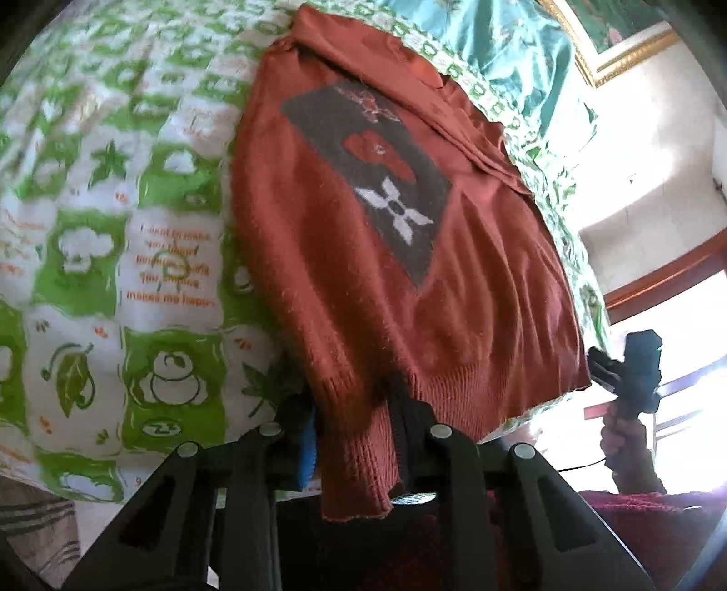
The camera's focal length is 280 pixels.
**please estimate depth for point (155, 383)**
It's about 2.8 inches away.

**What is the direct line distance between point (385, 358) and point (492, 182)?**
The distance is about 14.4 inches.

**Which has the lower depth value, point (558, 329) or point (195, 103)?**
The nearer one is point (195, 103).

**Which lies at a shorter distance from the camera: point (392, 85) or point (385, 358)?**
Point (385, 358), I think.

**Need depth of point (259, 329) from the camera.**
4.0 inches from the camera.

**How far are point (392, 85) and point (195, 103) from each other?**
roughly 9.4 inches

